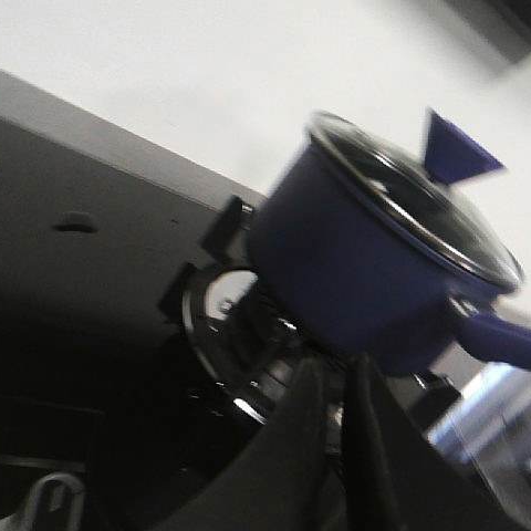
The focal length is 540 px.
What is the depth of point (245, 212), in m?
0.40
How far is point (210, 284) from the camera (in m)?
0.40
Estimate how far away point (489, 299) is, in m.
0.29
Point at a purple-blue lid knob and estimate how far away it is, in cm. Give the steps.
Position in the image: (455, 157)
Endpoints: (433, 179), (468, 136)
Size in pixels = √((468 - 433)² + (179 - 136)²) = 55 px
Physical size ≈ 3.2 cm
Depth = focal length · physical size / size in pixels = 540 · 3.2 / 55 = 31.4 cm
